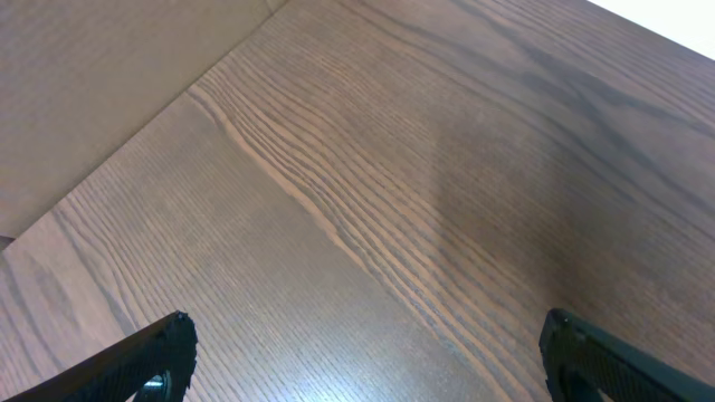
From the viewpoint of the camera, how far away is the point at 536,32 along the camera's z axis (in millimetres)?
362

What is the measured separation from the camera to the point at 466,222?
30.9 centimetres

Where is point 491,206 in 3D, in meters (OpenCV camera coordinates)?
(0.112, 0.004, 0.311)

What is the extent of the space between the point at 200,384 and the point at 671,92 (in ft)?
1.576

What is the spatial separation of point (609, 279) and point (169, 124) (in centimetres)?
44.7

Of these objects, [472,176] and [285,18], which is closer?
[472,176]

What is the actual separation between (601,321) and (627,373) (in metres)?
0.252

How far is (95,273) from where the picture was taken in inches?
13.84

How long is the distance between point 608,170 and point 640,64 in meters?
0.116

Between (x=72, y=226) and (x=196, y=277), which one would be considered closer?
(x=196, y=277)

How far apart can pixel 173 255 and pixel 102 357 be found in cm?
30.1

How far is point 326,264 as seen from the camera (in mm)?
317

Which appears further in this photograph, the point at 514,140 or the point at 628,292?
the point at 514,140

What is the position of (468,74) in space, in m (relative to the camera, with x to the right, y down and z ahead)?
(0.107, -0.127, 0.359)

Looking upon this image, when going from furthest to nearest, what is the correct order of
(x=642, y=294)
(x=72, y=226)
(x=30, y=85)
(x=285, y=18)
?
(x=285, y=18) → (x=72, y=226) → (x=30, y=85) → (x=642, y=294)

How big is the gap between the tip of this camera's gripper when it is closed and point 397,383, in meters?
0.211

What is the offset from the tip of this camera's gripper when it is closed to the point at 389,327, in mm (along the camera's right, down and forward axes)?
(24, 67, 195)

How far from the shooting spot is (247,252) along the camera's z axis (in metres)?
0.333

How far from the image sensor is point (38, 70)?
31.3cm

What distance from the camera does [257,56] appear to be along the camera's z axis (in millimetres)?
412

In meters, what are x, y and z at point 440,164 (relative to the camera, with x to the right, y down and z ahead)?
(0.073, -0.034, 0.331)

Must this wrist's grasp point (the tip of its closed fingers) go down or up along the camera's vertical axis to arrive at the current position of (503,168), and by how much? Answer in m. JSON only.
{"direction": "up", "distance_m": 0.064}

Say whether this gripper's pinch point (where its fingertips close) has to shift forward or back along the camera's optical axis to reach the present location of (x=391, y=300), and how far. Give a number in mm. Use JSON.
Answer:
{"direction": "forward", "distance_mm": 202}

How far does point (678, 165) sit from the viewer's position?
0.297 meters

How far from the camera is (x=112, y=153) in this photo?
400mm

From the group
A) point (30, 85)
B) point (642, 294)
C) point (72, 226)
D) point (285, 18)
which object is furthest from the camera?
point (285, 18)

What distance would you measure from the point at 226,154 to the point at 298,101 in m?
0.094
